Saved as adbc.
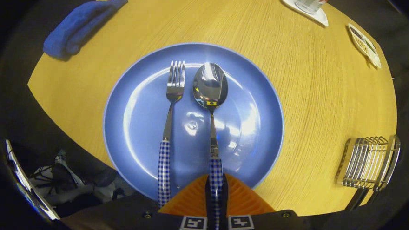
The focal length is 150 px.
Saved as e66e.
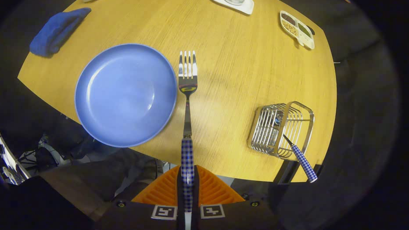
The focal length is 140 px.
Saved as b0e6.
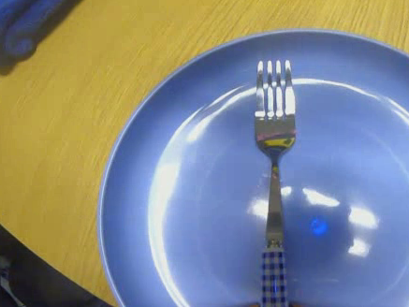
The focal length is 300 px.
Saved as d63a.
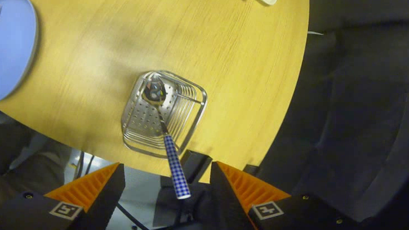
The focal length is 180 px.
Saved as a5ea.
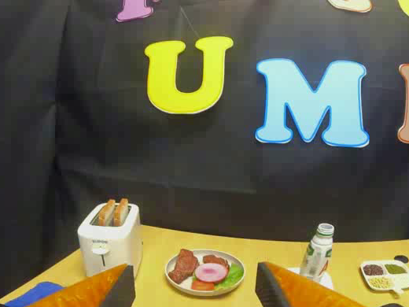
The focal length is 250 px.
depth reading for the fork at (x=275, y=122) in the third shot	5.7 inches.
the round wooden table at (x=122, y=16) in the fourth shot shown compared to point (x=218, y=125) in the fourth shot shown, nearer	The round wooden table at (x=122, y=16) in the fourth shot shown.
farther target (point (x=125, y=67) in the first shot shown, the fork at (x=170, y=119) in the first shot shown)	Point (x=125, y=67) in the first shot shown.
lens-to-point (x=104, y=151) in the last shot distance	32.9 inches.
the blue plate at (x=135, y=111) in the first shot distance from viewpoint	6.6 inches.
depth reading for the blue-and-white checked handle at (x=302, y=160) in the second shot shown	7.0 inches.
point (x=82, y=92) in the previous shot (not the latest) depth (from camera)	8.9 inches.
